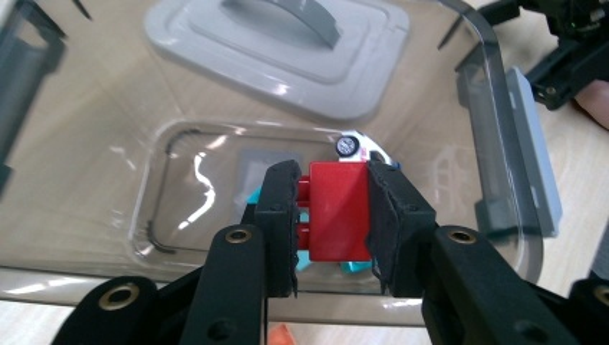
**Question:** i need the depth for the red toy brick @ (341, 210)
Round it.
**Answer:** Close to 4 in.

**Question:** Could you figure out which of the point at (121, 268) and the point at (196, 143) is farther away?
**Answer:** The point at (196, 143) lies farther out.

**Question:** From where this photo was taken, how far away is the point at (374, 130)? Round it.
**Answer:** Its depth is about 11 in.

**Question:** What is the depth value of the point at (187, 94)? Round it.
**Answer:** The depth is 11 in.

